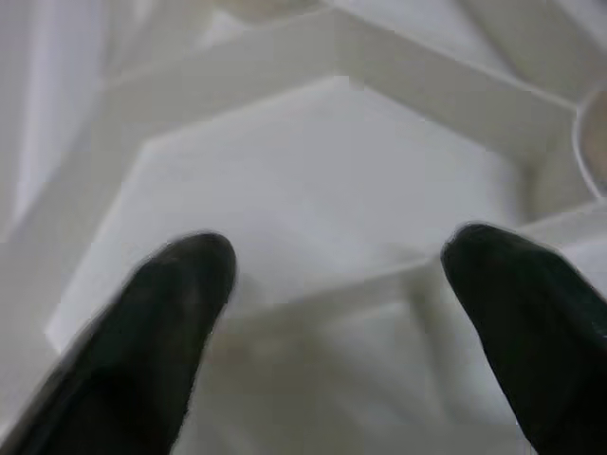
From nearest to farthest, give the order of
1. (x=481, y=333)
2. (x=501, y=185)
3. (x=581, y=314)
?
(x=581, y=314)
(x=481, y=333)
(x=501, y=185)

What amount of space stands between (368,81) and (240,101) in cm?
6.3

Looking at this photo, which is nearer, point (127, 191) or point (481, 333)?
point (481, 333)

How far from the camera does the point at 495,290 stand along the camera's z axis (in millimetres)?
78

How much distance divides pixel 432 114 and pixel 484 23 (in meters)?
0.060

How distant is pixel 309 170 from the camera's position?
162 mm

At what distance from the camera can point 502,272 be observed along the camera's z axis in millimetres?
74

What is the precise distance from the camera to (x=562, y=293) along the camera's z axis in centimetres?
6.3

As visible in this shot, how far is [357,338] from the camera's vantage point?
0.117 m

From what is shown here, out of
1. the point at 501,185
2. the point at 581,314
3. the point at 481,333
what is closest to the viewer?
the point at 581,314

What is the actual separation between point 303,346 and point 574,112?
4.58 inches

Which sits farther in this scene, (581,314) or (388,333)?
(388,333)

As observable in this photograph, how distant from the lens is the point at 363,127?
170mm

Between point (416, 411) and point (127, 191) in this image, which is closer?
point (416, 411)

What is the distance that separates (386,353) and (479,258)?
47 mm

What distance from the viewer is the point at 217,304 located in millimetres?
88

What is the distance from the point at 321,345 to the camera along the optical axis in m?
0.116

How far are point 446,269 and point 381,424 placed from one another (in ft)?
0.160

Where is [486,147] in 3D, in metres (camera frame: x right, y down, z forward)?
(0.071, -0.031, 0.153)

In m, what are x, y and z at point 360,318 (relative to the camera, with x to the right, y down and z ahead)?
(0.016, 0.029, 0.118)

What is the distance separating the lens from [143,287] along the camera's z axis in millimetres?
67

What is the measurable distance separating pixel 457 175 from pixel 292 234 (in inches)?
2.68

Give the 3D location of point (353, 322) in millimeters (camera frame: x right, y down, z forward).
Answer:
(13, 30, 118)
